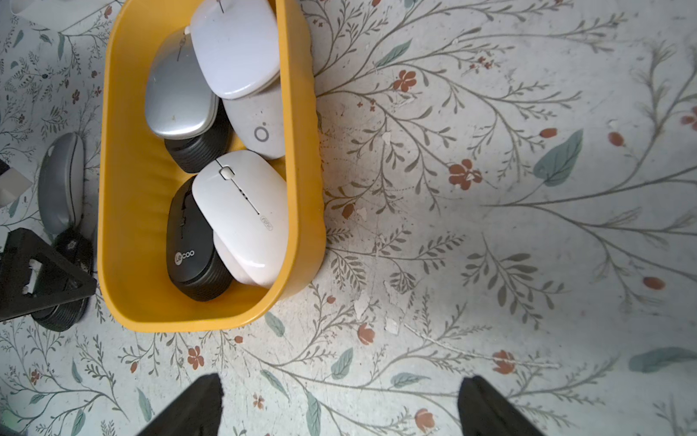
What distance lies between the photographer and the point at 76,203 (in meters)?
0.321

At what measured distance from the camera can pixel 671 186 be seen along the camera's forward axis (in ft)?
0.511

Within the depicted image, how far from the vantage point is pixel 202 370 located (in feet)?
0.790

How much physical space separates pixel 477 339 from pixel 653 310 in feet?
0.280

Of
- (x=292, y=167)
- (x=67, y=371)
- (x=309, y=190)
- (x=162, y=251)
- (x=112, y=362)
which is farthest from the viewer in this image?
(x=67, y=371)

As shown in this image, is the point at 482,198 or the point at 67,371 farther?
the point at 67,371

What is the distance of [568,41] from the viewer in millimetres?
181

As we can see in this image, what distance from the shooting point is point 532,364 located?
0.536 feet

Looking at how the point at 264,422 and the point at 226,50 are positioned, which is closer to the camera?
the point at 226,50

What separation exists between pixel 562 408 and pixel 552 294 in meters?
0.056

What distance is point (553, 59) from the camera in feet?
0.598

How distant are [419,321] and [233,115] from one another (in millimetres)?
187

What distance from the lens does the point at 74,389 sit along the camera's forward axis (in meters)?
0.295

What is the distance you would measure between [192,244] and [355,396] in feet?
0.508

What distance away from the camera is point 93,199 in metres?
0.325

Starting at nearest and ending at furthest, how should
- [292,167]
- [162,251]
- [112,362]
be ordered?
[292,167], [162,251], [112,362]

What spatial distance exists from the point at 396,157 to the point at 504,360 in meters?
0.135

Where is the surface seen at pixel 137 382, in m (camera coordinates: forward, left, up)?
(0.265, 0.199, -0.144)

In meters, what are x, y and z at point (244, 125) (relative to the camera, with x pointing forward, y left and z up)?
(0.212, 0.076, 0.063)

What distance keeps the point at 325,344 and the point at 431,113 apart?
16.7 cm

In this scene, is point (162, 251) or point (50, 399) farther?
point (50, 399)

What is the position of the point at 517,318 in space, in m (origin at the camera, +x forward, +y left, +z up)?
(0.168, -0.097, -0.054)

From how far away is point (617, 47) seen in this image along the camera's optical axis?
173 mm
